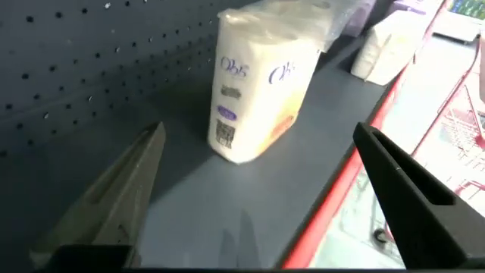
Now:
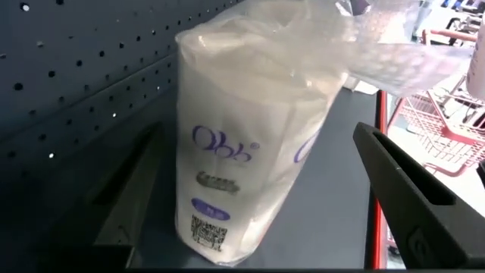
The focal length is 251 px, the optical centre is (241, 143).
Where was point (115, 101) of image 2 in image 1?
[180, 66]
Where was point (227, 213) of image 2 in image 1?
[235, 114]
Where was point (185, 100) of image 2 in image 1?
[219, 44]
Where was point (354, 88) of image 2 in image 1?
[366, 77]
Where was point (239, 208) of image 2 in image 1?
[241, 110]
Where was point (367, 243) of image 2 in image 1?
[337, 176]
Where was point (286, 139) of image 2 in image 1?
[261, 64]
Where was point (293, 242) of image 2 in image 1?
[282, 164]
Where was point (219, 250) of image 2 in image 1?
[230, 148]
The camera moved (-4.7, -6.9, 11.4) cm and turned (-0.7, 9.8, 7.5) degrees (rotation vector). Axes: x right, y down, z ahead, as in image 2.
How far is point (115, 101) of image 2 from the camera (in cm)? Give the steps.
Match in image 1: (180, 66)
Lens distortion: small
With the camera's turn undone = (180, 66) rotated by (0.7, -9.8, -7.5) degrees = (121, 70)
Disparity in y = 70 − 101 = -31 px
Pixels from centre = 70 − 143 = -73 px
Depth = (focal length × move down − pixels from centre × move ahead) ÷ disparity = (251 × (-6.9) − (-73) × 11.4) ÷ (-31) = (-1731.9 − (-832.2)) ÷ (-31) = -899.7 ÷ (-31) = 29.0 cm
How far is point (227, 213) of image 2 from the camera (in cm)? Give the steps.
Match in image 1: (235, 114)
Lens distortion: small
With the camera's turn undone = (235, 114) rotated by (0.7, -9.8, -7.5) degrees = (187, 114)
Disparity in y = 114 − 213 = -99 px
Pixels from centre = 114 − 143 = -29 px
Depth = (focal length × move down − pixels from centre × move ahead) ÷ disparity = (251 × (-6.9) − (-29) × 11.4) ÷ (-99) = (-1731.9 − (-330.6)) ÷ (-99) = -1401.3 ÷ (-99) = 14.2 cm
